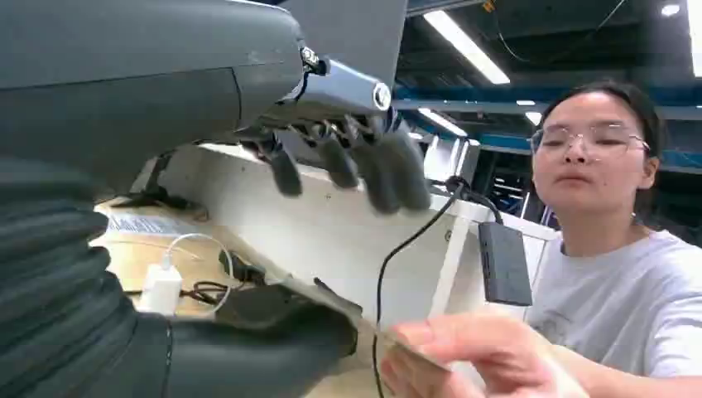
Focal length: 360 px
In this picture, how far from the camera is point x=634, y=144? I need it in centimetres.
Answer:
51.8 cm
